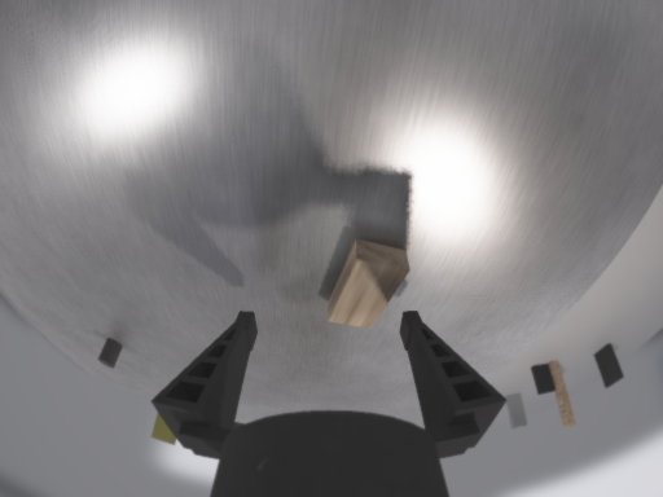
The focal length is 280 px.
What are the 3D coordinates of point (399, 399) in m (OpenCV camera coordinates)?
(0.084, 0.186, 0.307)

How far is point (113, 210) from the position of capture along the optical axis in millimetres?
126

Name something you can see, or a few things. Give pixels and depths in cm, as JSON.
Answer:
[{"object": "cap", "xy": [110, 352], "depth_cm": 24.8}, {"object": "block", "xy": [367, 284], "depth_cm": 13.4}]

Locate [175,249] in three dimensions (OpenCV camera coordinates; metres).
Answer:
(-0.089, 0.000, 0.145)

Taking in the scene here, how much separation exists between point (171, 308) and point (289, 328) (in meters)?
0.094

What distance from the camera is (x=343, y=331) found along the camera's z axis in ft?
0.634

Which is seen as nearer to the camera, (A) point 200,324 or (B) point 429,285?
(B) point 429,285

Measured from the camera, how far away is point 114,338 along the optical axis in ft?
0.841

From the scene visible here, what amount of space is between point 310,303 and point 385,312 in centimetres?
4.8

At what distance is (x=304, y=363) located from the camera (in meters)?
0.235

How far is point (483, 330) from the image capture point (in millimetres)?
190

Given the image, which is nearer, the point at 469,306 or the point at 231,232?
the point at 231,232

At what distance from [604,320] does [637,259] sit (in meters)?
0.725

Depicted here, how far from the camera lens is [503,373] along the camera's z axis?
1.941 metres

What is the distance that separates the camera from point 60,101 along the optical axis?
0.079 m

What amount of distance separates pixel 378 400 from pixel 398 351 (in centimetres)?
14.3

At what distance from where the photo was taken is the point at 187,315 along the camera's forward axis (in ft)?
0.636

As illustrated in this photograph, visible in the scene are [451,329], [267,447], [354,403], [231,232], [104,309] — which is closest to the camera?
[267,447]
